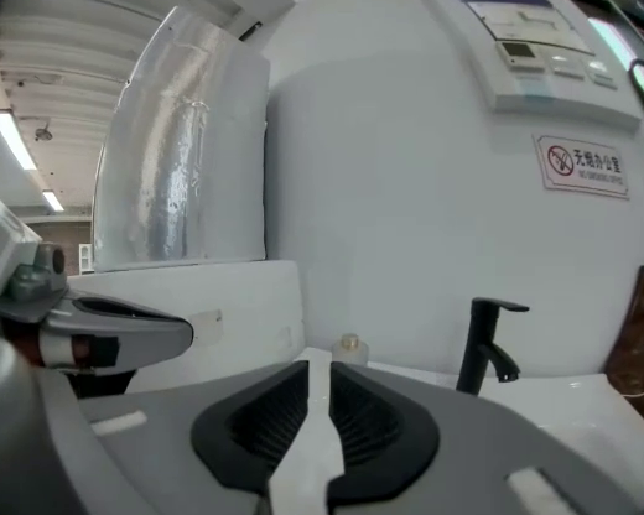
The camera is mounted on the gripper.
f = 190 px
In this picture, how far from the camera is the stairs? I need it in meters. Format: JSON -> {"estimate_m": null}
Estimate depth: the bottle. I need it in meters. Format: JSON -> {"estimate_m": 0.30}
